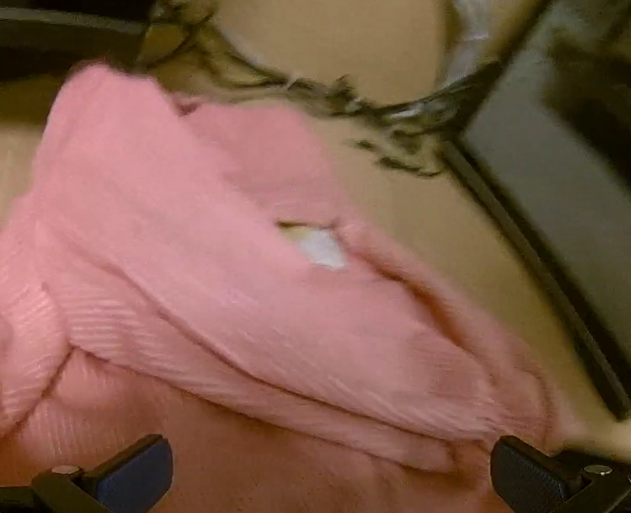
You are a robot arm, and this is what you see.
farther object (the spot at (603, 285) | the spot at (469, 163)) ... The spot at (469, 163)
which nearer the spot at (478, 105) or the spot at (127, 360) ... The spot at (127, 360)
the spot at (78, 164) depth from viewpoint ... 22 cm
true distance the spot at (478, 105) to the spot at (127, 360) ... 43 cm
